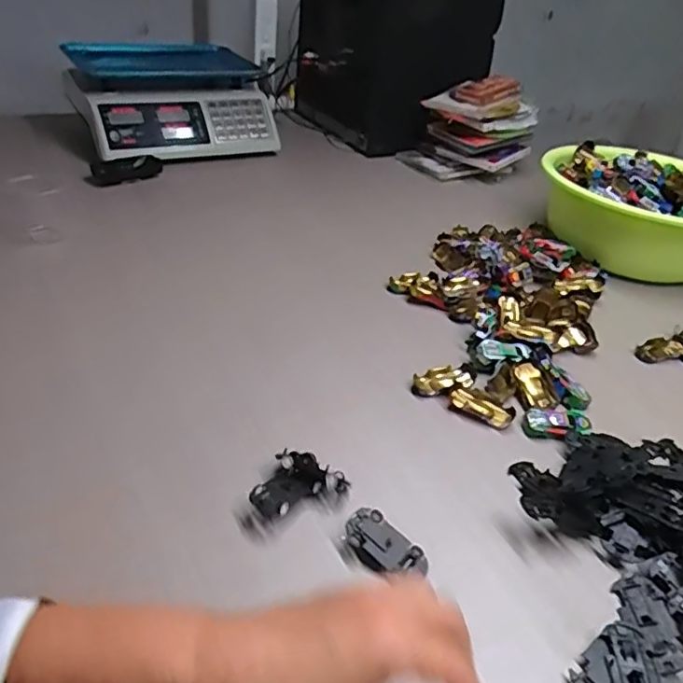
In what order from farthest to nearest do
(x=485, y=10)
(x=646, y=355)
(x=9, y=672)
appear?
(x=485, y=10) → (x=646, y=355) → (x=9, y=672)

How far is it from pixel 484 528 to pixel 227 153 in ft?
2.799

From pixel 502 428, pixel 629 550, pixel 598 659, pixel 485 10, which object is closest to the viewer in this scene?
pixel 598 659

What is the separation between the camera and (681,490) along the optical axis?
0.450m

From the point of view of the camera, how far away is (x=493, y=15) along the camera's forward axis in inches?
43.87

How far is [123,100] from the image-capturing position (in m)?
0.996

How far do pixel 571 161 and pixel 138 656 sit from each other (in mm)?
928

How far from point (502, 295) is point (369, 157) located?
0.586m

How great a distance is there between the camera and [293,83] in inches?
50.36

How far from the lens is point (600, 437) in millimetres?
538

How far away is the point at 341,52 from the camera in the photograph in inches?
44.62

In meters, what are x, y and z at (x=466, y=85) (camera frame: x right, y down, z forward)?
(0.236, -0.482, 1.083)

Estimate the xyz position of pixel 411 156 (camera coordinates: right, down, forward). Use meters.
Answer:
(0.142, -0.379, 1.180)

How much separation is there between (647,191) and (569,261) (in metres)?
0.169

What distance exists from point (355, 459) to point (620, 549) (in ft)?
0.718

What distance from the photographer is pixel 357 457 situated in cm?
51.3

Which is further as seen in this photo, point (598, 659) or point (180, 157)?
point (180, 157)

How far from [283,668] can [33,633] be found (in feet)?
0.376

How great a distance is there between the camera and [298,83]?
125.0cm

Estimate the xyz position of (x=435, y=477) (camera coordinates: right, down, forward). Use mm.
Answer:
(82, 119, 505)

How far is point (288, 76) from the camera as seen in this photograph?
127.6 centimetres

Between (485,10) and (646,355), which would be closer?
(646,355)

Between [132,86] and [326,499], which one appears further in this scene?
[132,86]
